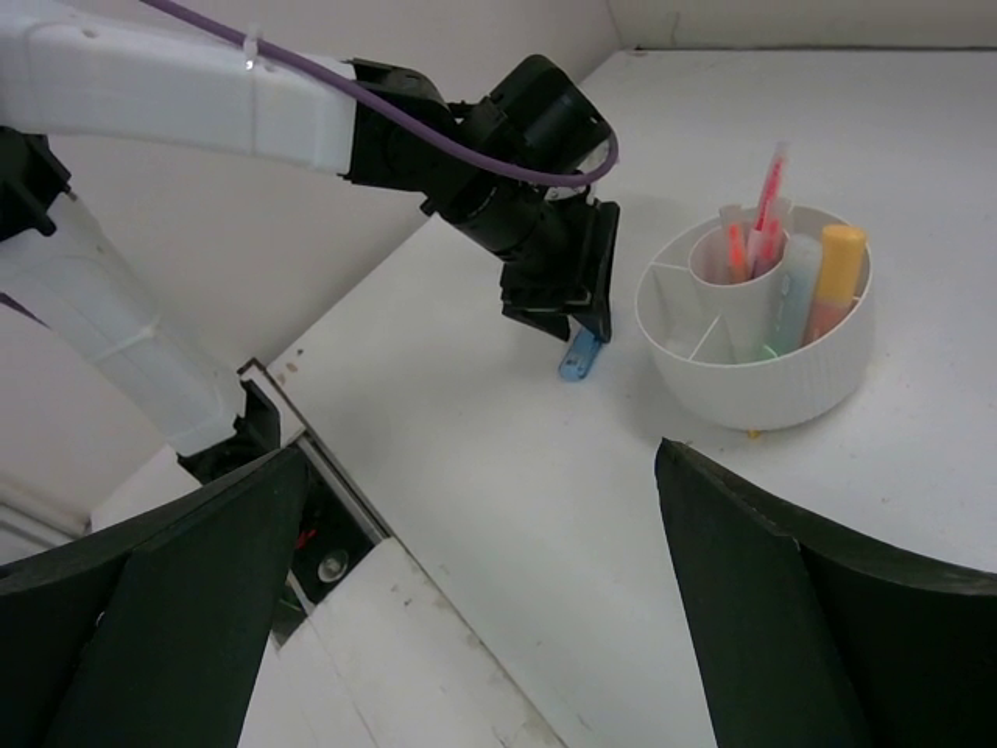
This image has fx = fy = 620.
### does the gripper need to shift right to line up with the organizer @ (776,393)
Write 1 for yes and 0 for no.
1

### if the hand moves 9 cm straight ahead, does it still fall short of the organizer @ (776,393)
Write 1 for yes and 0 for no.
1

